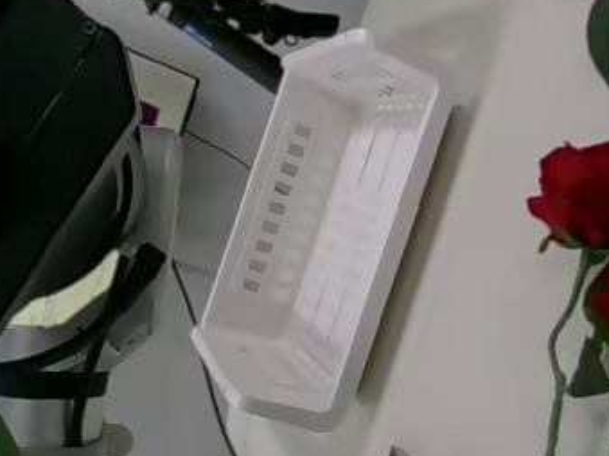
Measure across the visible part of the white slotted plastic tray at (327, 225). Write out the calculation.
Actual span ≈ 35.3 cm
Edges: (256, 415), (381, 48)
Apparent span = sqrt((381 - 256)^2 + (415 - 48)^2) = 388 px
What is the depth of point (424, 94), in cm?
70.5
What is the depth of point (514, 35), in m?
0.636
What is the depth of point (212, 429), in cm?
250.4
